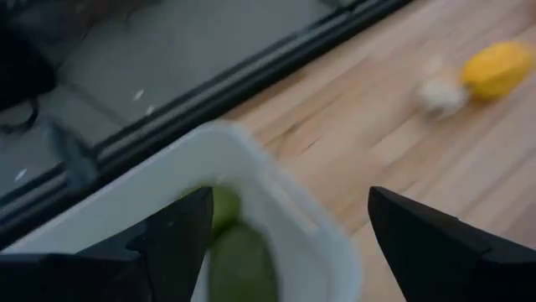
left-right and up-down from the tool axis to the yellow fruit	19.3 centimetres to the right, then 4.5 centimetres up
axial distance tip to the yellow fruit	15.6 centimetres
